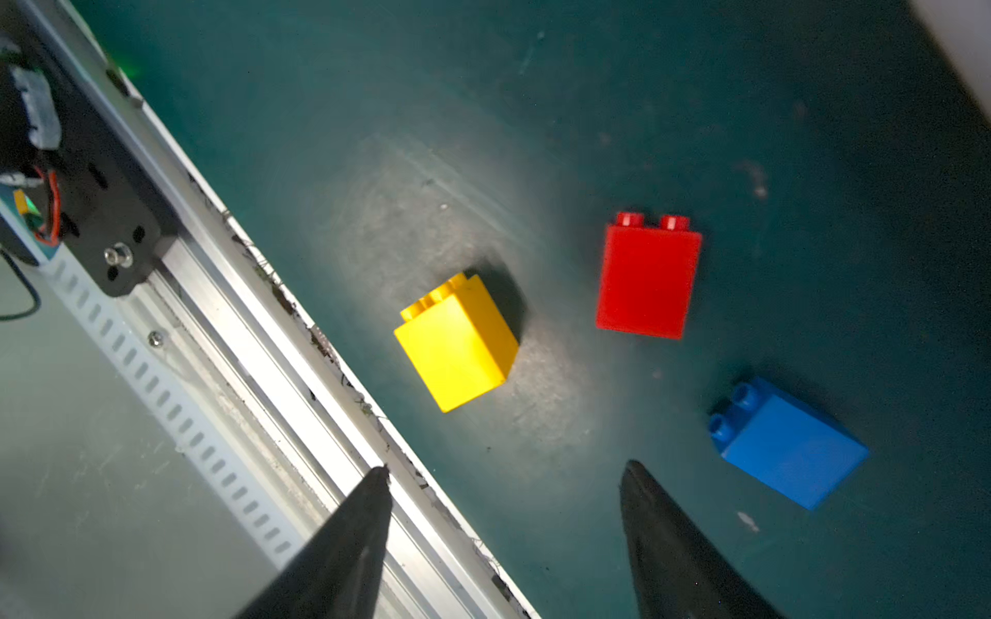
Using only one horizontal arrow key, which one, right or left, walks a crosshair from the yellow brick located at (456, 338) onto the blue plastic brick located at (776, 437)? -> right
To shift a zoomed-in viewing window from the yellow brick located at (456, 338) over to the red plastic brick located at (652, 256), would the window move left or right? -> right
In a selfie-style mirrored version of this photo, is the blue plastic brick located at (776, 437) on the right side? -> no
